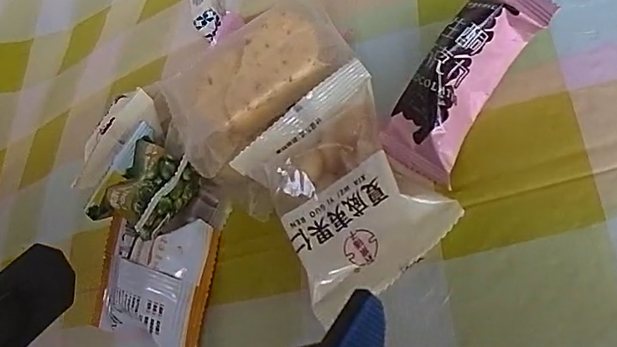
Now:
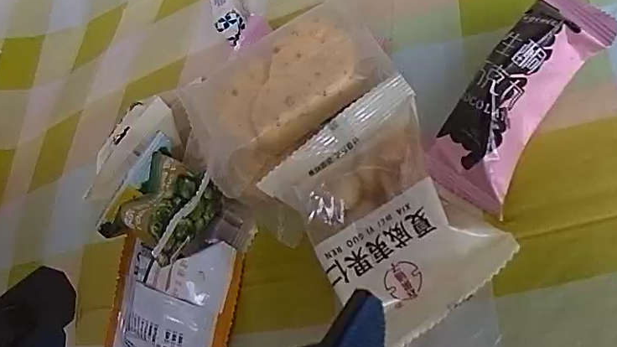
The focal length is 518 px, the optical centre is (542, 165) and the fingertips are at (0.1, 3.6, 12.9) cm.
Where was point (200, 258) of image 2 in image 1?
[179, 234]
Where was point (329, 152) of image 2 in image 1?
[295, 132]
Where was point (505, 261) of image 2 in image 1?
[451, 225]
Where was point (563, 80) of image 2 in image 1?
[507, 61]
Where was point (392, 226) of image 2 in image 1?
[350, 196]
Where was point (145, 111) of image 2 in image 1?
[129, 102]
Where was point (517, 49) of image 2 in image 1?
[461, 32]
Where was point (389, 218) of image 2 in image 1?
[347, 189]
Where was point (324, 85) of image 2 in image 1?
[290, 72]
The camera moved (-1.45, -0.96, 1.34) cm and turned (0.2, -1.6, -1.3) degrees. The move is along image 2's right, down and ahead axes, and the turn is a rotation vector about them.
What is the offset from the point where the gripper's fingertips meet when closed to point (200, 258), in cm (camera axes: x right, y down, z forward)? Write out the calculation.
Match in image 1: (179, 234)
Lens distortion: too large to triangulate
Depth ≈ 16.1 cm
Right of the camera ≈ -12.8 cm
Down from the camera ≈ 3.5 cm
From the fingertips = (right, down, depth) - fingertips = (-12.8, 3.5, 16.1) - (0.1, 3.6, 12.9) = (-12.9, -0.1, 3.2) cm
If I closed now, would that point be between the fingertips? no
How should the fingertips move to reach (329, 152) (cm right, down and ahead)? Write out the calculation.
Match in image 1: (295, 132)
Lens distortion: too large to triangulate
Depth ≈ 17.0 cm
Right of the camera ≈ -7.4 cm
Down from the camera ≈ -0.4 cm
From the fingertips = (right, down, depth) - fingertips = (-7.4, -0.4, 17.0) - (0.1, 3.6, 12.9) = (-7.5, -4.0, 4.1) cm
If I closed now, would that point be between the fingertips? no
